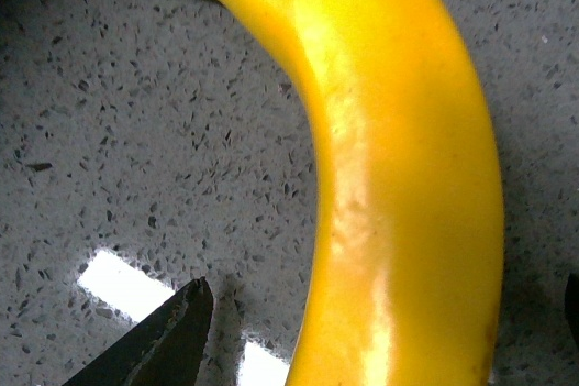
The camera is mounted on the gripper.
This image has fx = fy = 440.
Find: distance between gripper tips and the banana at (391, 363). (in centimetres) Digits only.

2.9

